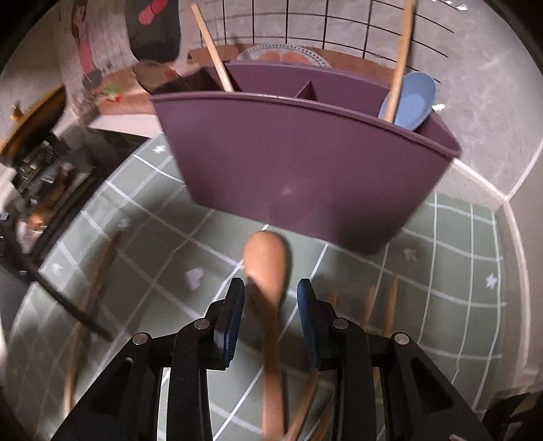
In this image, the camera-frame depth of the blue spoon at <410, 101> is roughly 10 centimetres.
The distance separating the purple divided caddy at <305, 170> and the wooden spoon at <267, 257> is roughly 6 centimetres.
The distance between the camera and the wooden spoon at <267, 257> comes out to 13 centimetres.
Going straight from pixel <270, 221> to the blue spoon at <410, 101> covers 14 centimetres.
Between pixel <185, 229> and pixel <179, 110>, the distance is 10 centimetres.
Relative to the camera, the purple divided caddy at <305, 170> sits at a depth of 11 centimetres.
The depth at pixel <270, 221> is 16 centimetres.
